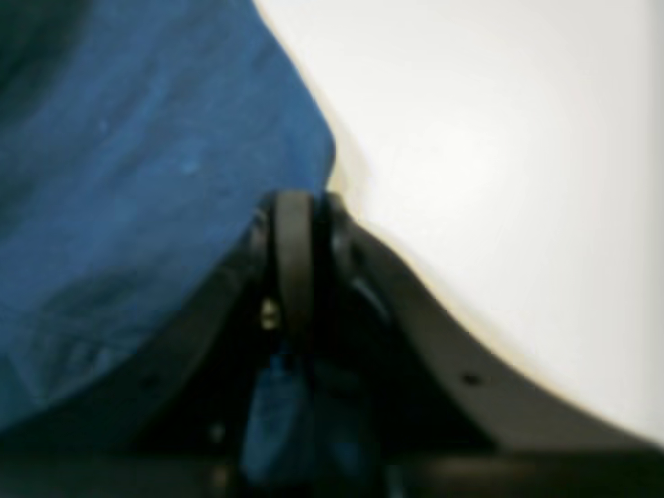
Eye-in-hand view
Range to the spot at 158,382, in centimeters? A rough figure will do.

Estimated at 6 cm.

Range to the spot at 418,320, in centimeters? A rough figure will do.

Estimated at 7 cm.

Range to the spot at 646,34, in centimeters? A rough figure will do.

Estimated at 13 cm.

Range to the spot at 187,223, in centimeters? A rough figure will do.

Estimated at 12 cm.

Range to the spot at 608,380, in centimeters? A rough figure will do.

Estimated at 11 cm.

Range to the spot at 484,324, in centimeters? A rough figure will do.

Estimated at 11 cm.

